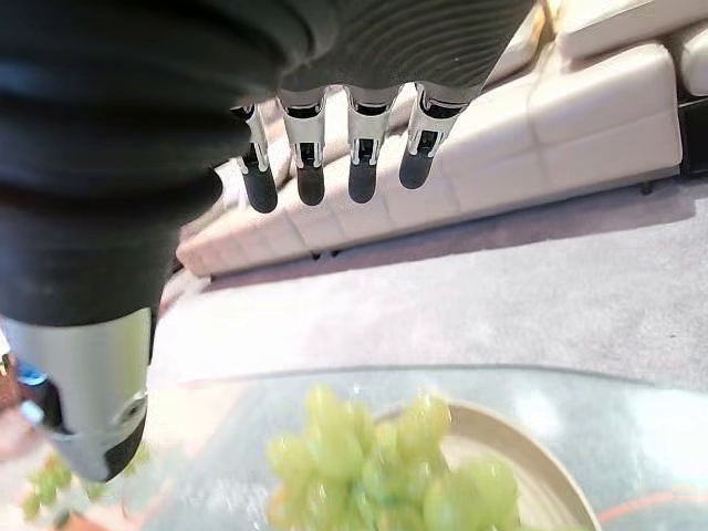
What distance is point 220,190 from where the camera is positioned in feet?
0.228

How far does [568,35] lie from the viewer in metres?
0.921

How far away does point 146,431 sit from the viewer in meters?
0.536

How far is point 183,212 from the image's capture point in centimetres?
6.2

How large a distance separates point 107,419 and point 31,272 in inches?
1.53

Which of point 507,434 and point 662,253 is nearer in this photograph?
point 507,434

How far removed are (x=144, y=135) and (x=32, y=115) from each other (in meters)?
0.012

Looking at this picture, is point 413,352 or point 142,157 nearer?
point 142,157

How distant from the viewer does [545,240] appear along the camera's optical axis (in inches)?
43.21

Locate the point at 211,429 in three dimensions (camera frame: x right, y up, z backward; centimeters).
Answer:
(-17.0, -19.8, -47.5)

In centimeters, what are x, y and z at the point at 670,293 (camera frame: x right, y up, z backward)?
(75.2, -2.4, -79.4)

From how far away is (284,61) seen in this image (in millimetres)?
60

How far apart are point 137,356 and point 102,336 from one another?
12 millimetres

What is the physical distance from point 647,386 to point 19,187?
334 mm

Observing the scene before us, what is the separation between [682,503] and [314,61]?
0.279 m

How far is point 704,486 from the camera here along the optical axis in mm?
189

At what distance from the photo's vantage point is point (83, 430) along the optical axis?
73mm

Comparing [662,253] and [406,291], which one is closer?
[662,253]

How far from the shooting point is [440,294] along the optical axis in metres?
1.135

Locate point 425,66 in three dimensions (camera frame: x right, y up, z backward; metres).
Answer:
(0.020, 0.049, -0.080)

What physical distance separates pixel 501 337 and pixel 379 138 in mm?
863

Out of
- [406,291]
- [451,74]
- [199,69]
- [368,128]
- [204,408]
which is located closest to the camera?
[199,69]

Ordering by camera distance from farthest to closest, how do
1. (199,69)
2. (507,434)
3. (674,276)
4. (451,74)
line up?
(674,276) > (507,434) > (451,74) > (199,69)
